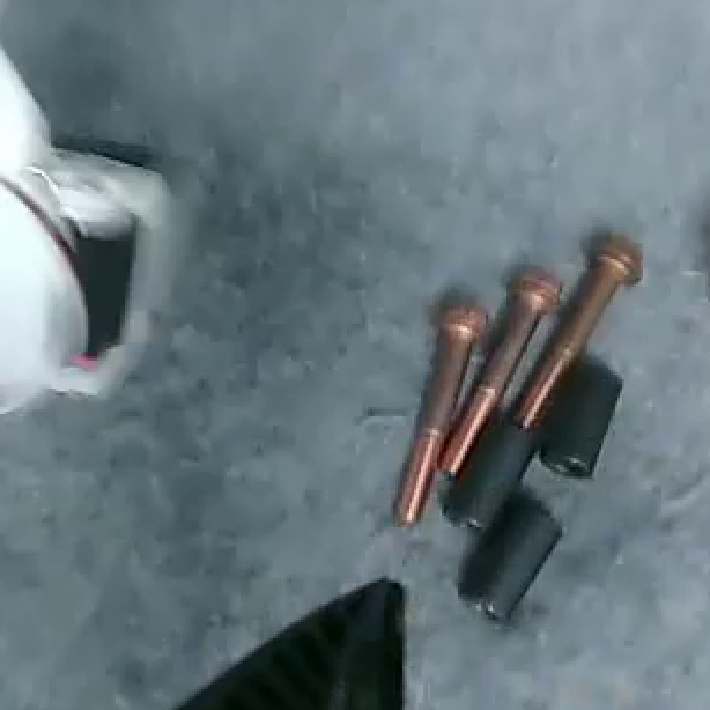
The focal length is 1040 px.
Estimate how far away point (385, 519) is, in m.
0.325
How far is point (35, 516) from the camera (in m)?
0.319
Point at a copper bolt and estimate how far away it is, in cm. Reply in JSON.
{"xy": [461, 322], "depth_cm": 33.5}
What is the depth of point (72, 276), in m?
0.260
